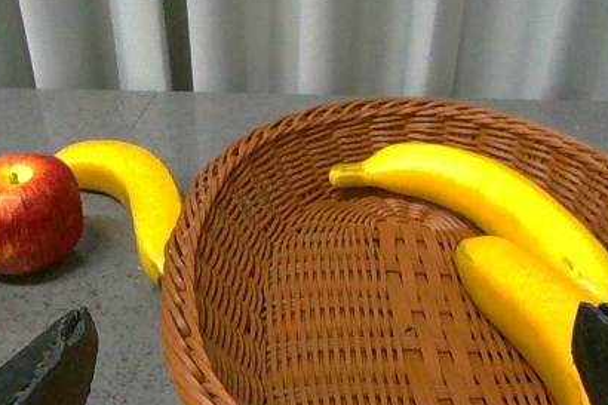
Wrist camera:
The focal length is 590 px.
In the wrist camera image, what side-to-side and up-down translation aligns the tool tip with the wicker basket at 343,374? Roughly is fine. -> 26 mm right / 145 mm down
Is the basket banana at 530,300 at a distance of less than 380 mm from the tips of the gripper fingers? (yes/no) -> yes
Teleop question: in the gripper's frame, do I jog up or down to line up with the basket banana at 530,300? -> down
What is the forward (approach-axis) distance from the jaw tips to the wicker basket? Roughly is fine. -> 120 mm
